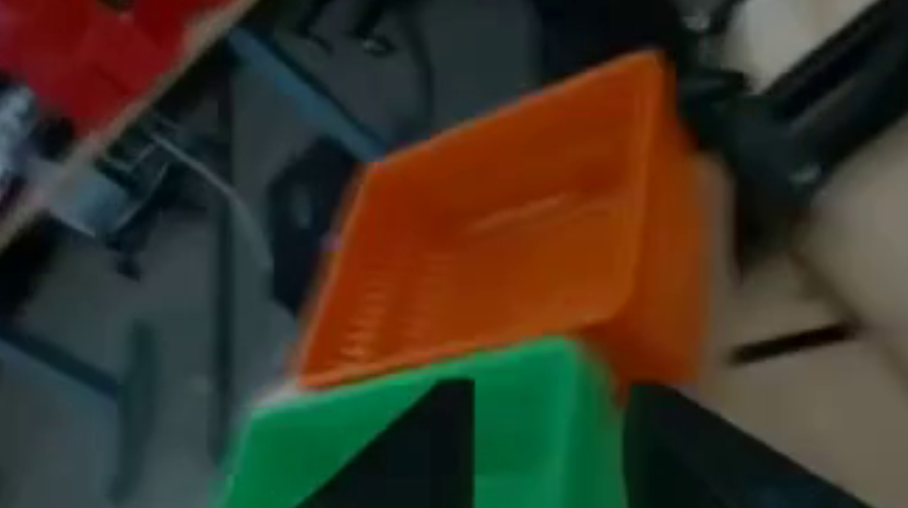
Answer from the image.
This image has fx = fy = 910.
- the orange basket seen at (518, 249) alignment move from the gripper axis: right by 0.4 cm, down by 6.5 cm
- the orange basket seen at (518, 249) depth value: 37.6 cm
